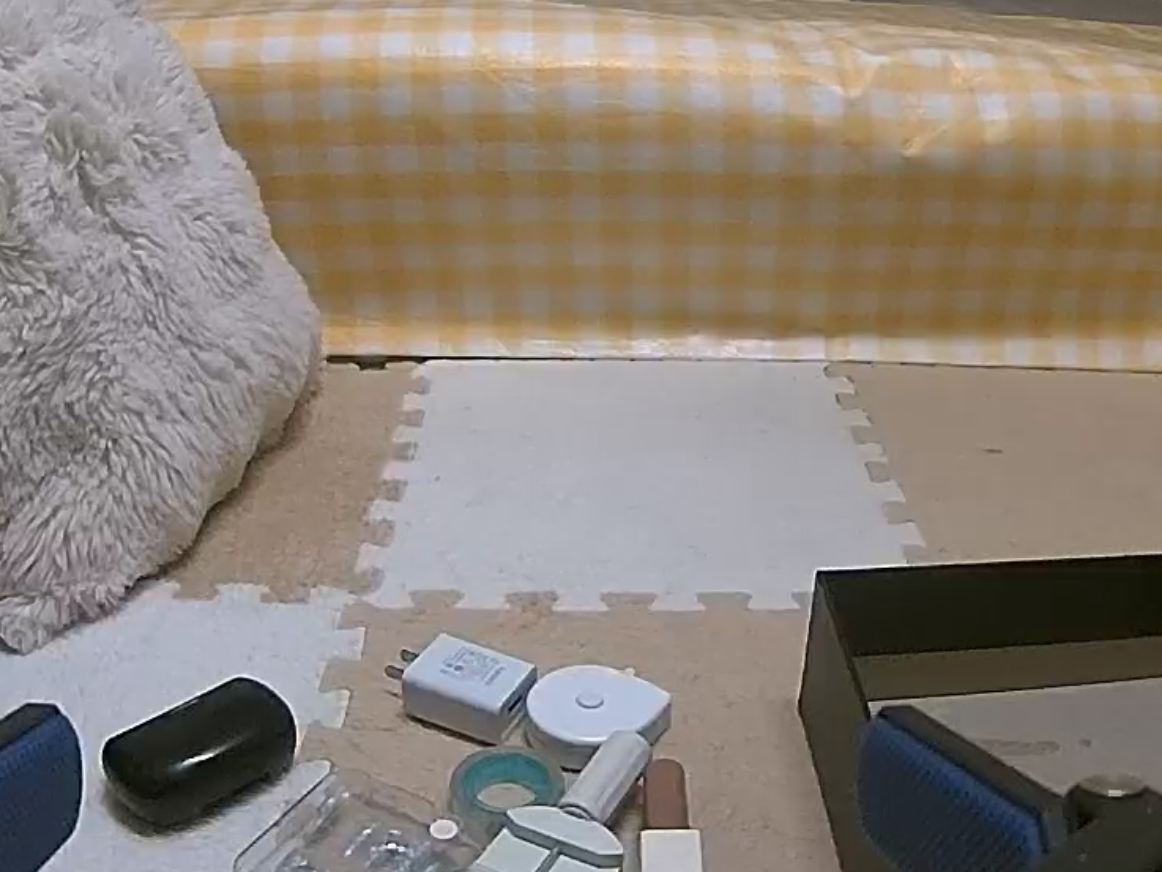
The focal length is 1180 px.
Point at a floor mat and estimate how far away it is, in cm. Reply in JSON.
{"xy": [631, 459], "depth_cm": 69.5}
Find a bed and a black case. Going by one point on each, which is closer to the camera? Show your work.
Bed: at (757, 175), depth ≈ 73.3 cm
Black case: at (201, 727), depth ≈ 44.5 cm
Comparison: 44.5 < 73.3
Closer: black case
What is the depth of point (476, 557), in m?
0.605
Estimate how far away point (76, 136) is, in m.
0.546
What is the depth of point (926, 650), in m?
0.468
